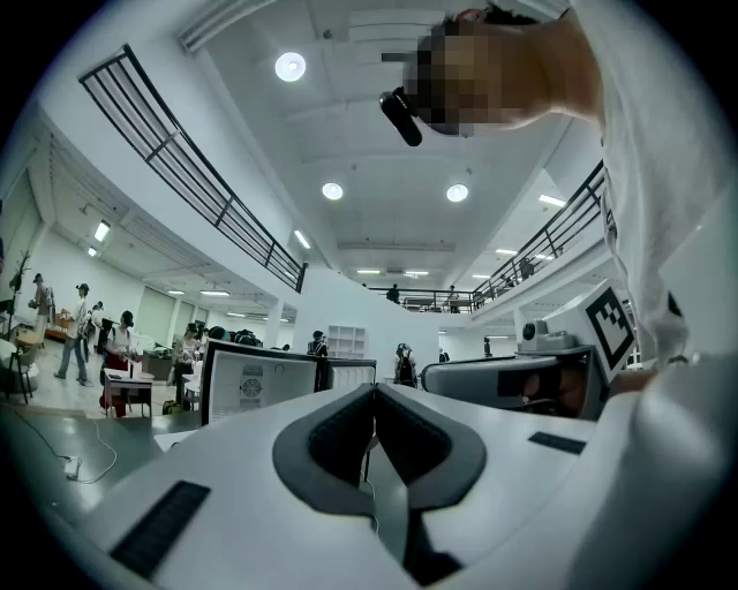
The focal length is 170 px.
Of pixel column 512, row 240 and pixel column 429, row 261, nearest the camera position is pixel column 512, row 240.
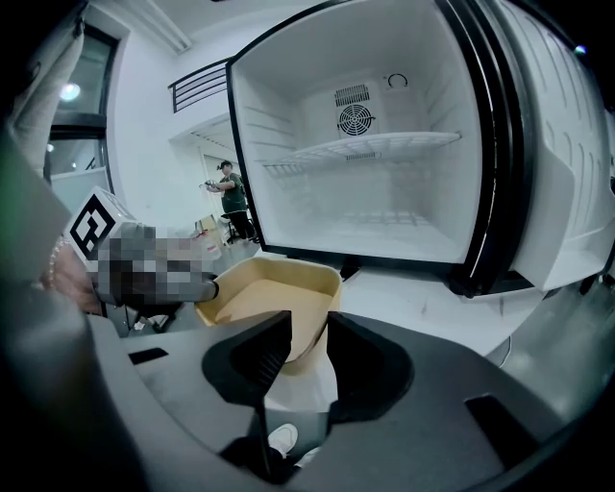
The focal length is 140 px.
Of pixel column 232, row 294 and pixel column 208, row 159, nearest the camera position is pixel column 232, row 294.
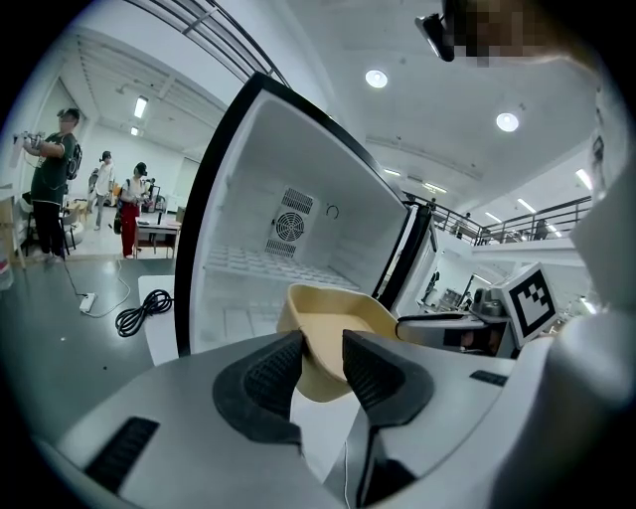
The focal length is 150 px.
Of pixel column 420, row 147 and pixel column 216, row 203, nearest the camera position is pixel column 216, row 203.
